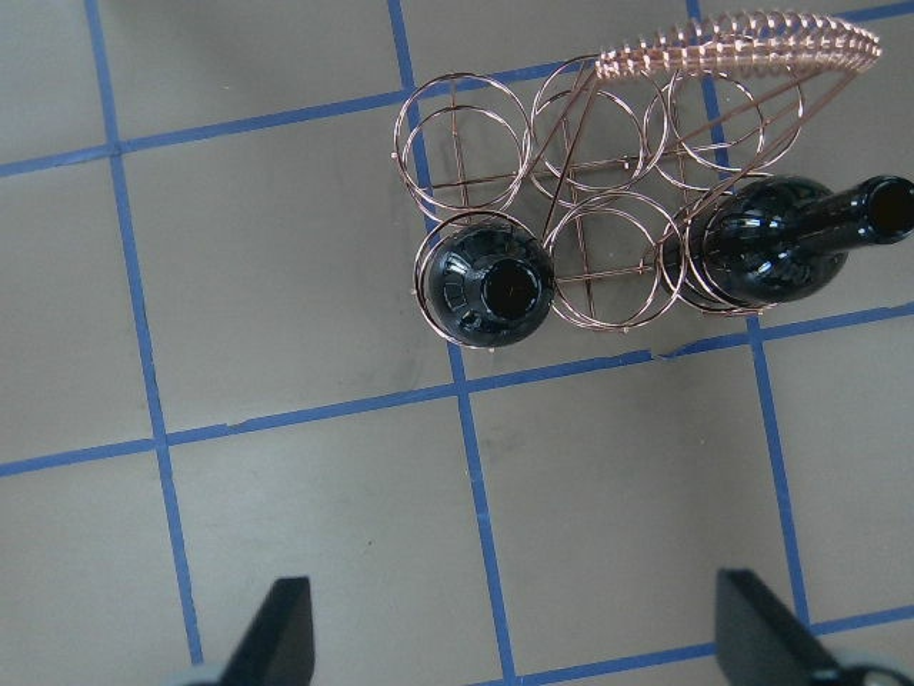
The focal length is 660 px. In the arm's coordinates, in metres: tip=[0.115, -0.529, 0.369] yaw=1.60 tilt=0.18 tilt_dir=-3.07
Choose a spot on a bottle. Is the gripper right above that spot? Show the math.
Bottle: at (490, 270)
Where the gripper would land: (481, 447)
Offset right in the picture ≈ 0.001 m
Offset up in the picture ≈ 0.095 m
Picture right, in the arm's axes = (cos(yaw), sin(yaw)) = (cos(1.60), sin(1.60)) = (-0.029, 1.000)
Picture up, in the arm's axes = (-sin(yaw), cos(yaw)) = (-1.000, -0.029)
Move = offset right × picture right + offset up × picture up = 0.001 × (-0.029, 1.000) + 0.095 × (-1.000, -0.029) = (-0.095, -0.002) m
New position = tip + move = (0.115, -0.529) + (-0.095, -0.002) = (0.020, -0.531) m
Distance to move = √((-0.095)² + (-0.002)²) = 0.095 m
Lined up (within 0.02 m)? 0.095 ≥ 0.02, so no
